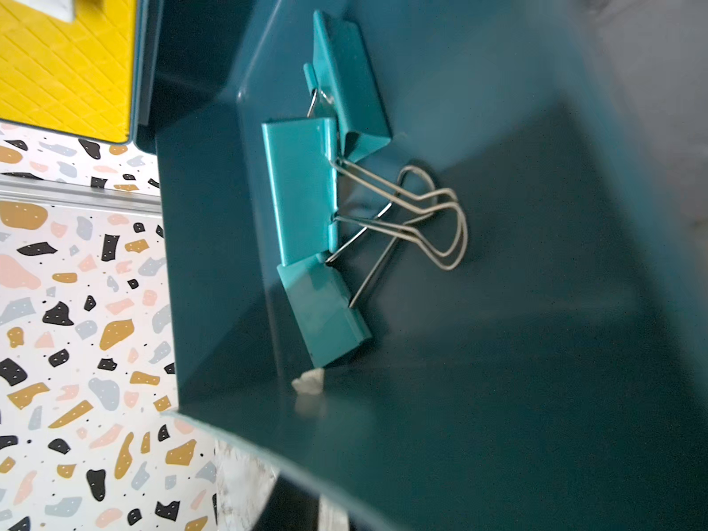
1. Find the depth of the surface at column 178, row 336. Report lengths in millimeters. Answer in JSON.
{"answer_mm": 152}
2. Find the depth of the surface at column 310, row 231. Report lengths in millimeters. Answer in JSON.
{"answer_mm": 115}
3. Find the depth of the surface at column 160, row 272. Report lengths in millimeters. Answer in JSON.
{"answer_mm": 611}
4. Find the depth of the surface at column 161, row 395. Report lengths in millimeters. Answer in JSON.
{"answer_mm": 563}
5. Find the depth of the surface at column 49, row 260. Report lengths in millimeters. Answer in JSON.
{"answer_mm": 507}
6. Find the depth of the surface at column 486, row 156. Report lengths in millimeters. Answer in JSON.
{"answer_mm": 70}
